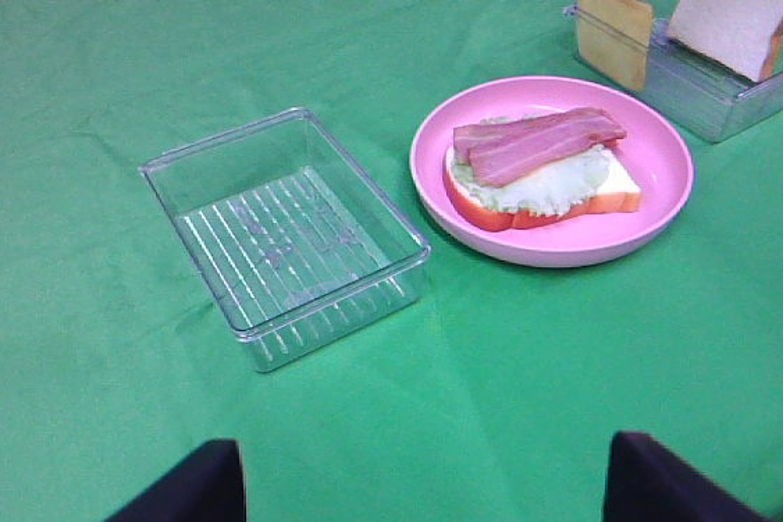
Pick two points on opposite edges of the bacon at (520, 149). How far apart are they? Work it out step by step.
True size ≈ 13.3 cm
Endpoints: (458, 159), (625, 133)
Size in the image = √((625 - 458)² + (159 - 133)²) = 169 px
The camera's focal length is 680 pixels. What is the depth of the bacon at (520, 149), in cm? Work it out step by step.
Distance from the camera = focal length × true size / size in the image = 680 × 13.3 / 169 = 53.5 cm
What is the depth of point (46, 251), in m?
0.511
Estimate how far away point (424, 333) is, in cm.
45.5
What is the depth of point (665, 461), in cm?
10.4
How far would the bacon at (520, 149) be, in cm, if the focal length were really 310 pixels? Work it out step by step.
Distance from the camera = focal length × true size / size in the image = 310 × 13.3 / 169 = 24.4 cm
